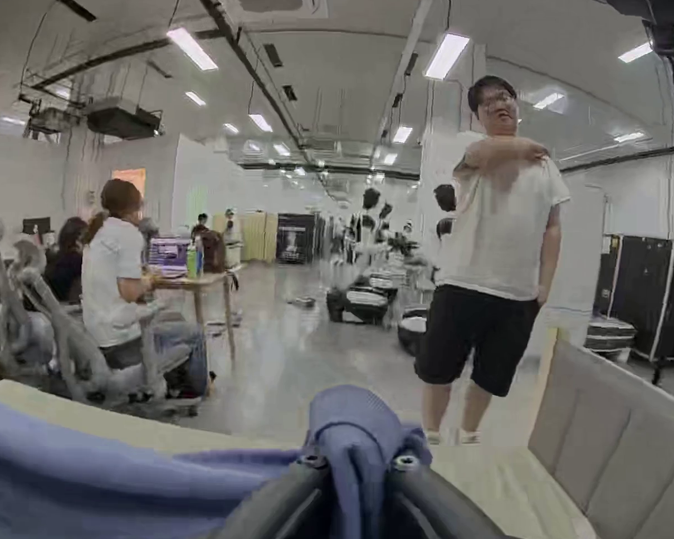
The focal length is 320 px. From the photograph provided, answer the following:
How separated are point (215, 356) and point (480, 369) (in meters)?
2.061

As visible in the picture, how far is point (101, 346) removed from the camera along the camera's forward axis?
3.377 feet

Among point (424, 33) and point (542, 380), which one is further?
point (424, 33)

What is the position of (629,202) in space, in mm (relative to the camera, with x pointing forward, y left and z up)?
(4797, -6215, 1672)

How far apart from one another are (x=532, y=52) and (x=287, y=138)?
19.182 feet

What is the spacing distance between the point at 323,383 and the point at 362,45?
6213 millimetres

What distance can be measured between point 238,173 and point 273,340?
20.035 ft

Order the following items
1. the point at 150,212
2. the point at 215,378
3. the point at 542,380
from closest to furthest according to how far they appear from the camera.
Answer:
1. the point at 542,380
2. the point at 215,378
3. the point at 150,212

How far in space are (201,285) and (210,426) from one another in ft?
2.515

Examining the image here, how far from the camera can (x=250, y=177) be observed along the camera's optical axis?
7.876m

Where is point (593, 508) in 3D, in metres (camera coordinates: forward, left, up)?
(0.399, -0.561, -0.517)

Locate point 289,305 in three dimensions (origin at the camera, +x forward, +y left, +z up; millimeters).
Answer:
(4225, 637, -483)

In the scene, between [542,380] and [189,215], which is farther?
[189,215]

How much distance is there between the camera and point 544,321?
2.485 meters

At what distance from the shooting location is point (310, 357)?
2.586m

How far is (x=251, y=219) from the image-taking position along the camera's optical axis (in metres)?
7.389

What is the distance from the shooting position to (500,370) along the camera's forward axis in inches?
44.60

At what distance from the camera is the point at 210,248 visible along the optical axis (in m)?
1.876

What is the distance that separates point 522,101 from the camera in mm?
5665

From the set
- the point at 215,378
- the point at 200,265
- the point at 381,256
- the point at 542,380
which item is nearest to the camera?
the point at 542,380

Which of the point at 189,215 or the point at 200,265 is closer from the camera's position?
the point at 200,265

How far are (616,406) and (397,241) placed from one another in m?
2.200

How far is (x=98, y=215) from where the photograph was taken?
1.195 meters
